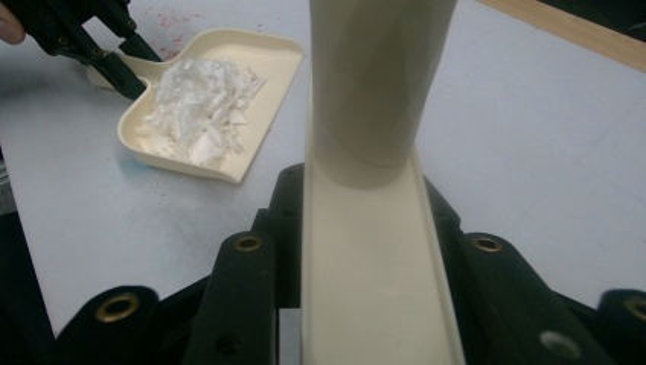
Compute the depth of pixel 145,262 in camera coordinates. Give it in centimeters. 20.9 centimeters
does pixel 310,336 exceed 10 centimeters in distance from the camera nope
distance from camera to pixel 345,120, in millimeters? 78 millimeters
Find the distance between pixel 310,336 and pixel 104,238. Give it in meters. 0.213 meters
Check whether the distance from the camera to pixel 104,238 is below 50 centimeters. yep
